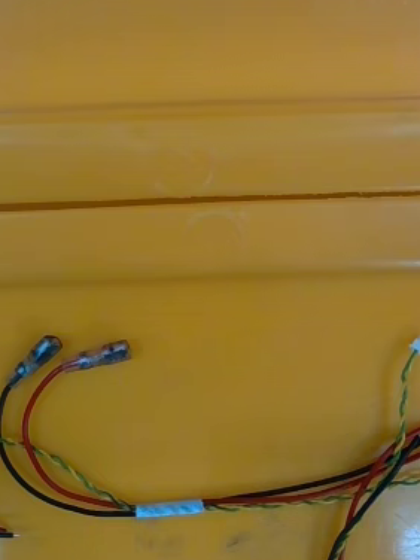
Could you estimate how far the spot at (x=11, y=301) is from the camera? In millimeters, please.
182 mm
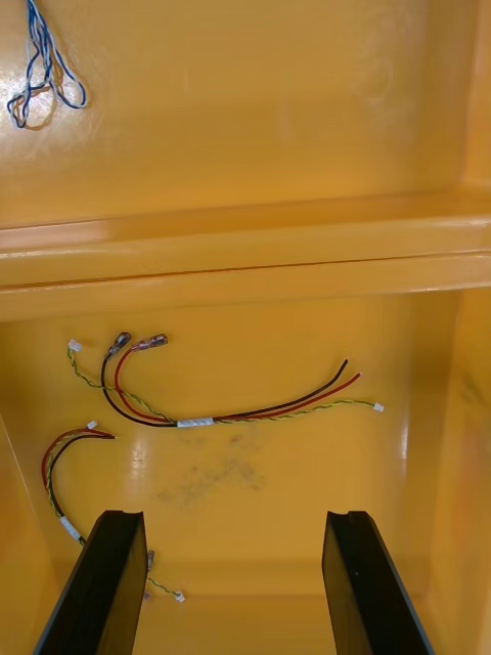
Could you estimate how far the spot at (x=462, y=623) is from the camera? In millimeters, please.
255 mm
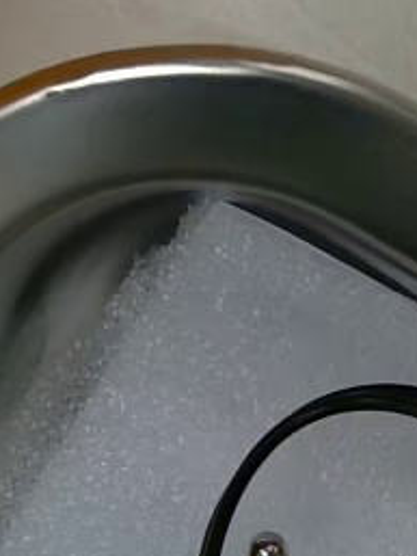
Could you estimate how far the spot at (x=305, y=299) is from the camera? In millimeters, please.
107 mm
